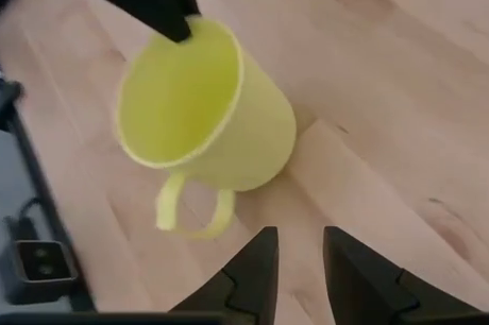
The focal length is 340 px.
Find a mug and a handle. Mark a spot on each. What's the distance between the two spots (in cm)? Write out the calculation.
Mug: at (184, 77), depth ≈ 20.9 cm
Handle: at (172, 189), depth ≈ 17.9 cm
Offset across the image ≈ 6.8 cm
Depth offset = 20.9 - 17.9 = 3.0 cm
Total distance = √(offset across the image² + depth offset²) = √(6.8² + 3.0²) = 7.4 cm
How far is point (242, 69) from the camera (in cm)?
16.8
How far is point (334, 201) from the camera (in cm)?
22.2
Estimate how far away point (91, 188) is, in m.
0.32
